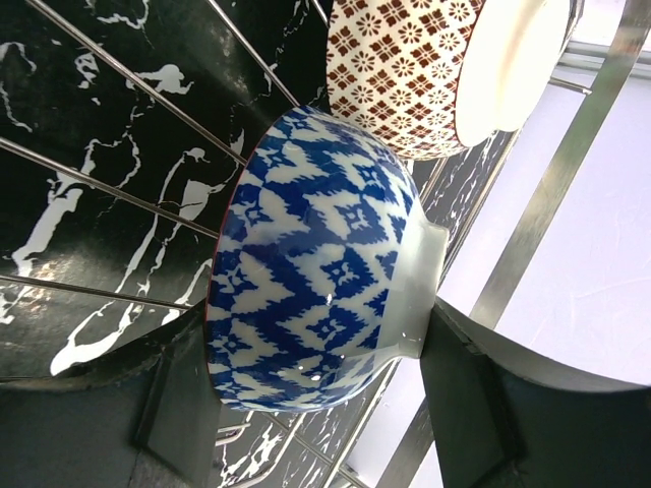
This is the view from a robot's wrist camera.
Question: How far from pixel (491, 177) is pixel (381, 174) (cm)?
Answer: 44.2 centimeters

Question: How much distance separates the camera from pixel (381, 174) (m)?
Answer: 0.115 meters

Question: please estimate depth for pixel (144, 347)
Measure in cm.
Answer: 9.2 centimeters

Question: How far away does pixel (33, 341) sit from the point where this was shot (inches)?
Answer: 5.4 inches

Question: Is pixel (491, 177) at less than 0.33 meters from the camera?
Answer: No

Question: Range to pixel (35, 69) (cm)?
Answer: 10.7 centimeters

